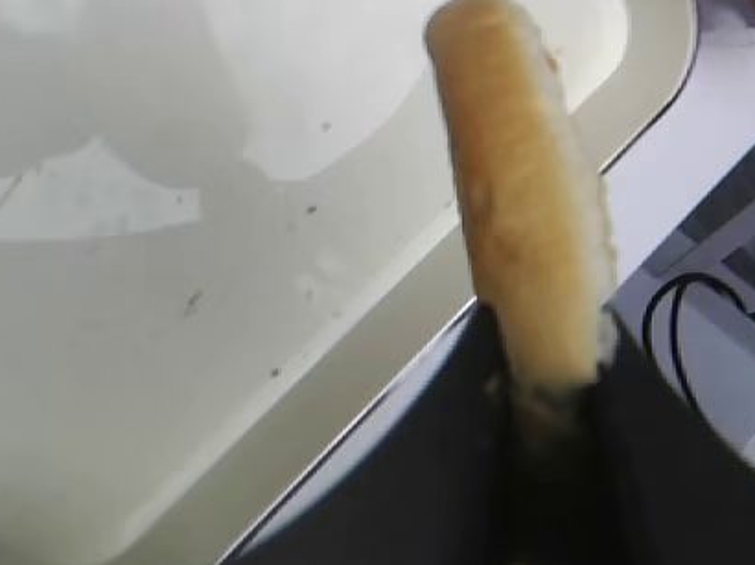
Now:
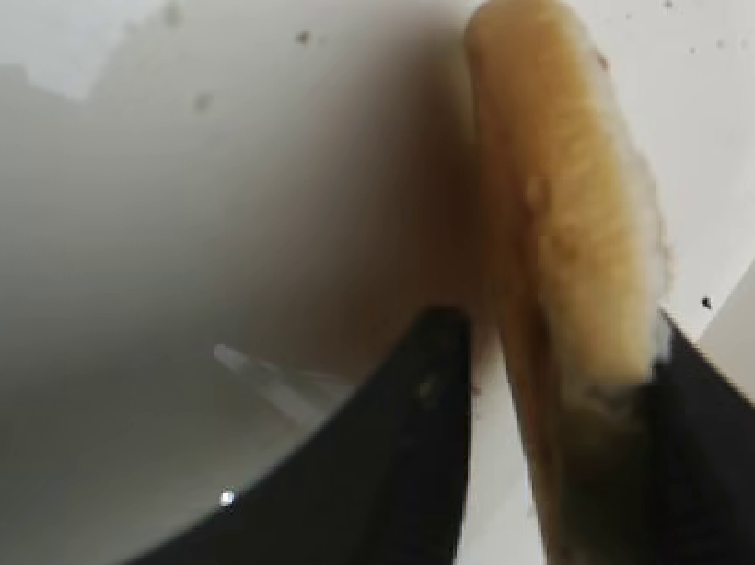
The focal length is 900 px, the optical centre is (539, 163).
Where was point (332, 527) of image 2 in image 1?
on the gripper
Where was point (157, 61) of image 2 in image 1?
out of view
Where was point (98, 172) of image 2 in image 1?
out of view
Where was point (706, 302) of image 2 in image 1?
hidden
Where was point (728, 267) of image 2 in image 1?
hidden
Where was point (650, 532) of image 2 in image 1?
on the gripper
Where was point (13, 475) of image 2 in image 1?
out of view
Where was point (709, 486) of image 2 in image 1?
on the gripper
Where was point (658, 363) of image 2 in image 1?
on the gripper
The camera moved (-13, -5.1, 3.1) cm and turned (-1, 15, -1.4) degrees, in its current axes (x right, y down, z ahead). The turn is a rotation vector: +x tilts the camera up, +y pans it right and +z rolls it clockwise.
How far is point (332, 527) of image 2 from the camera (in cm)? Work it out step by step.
Same point in image 1: it moves with the camera, so can't triangulate
Depth by eye ≈ 6.8 cm
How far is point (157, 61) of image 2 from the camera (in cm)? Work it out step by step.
Same point in image 1: out of view, so can't triangulate
Depth by eye ≈ 11.7 cm
